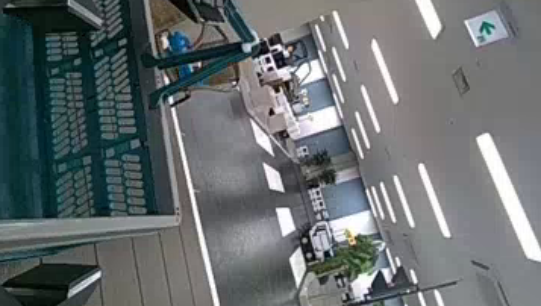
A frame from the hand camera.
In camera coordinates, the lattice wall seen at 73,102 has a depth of 40.1 centimeters.
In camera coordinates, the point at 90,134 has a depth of 38.9 centimeters.
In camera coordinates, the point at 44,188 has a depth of 38.3 centimeters.
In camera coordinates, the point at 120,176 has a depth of 37.0 centimeters.
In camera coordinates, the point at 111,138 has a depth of 38.1 centimeters.
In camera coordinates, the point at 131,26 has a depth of 39.8 centimeters.
